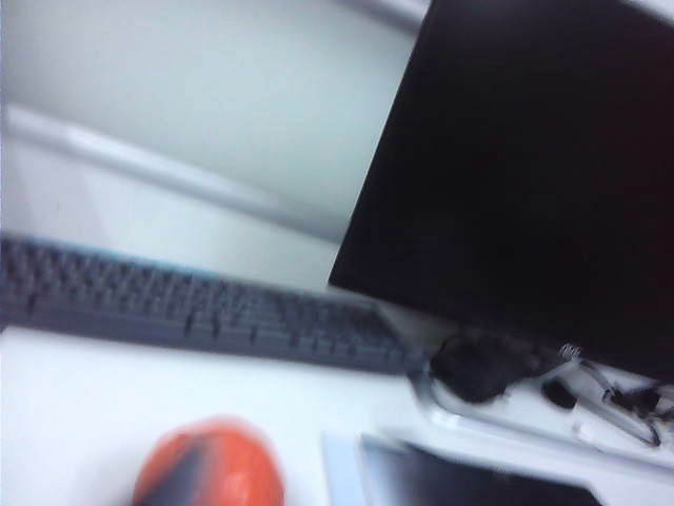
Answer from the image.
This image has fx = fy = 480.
sensor-to-spot at (455, 324) distance	0.492 metres.
distance camera to the spot at (637, 86)	0.427 metres.
measured depth of the spot at (582, 256)	0.476 metres.
d(the spot at (10, 427), the spot at (637, 58))	0.548 metres.
lens-to-spot at (64, 134) distance	0.531 metres.
the spot at (637, 58) z-depth	0.419 metres.
estimated depth of the spot at (39, 113)	0.534 metres.
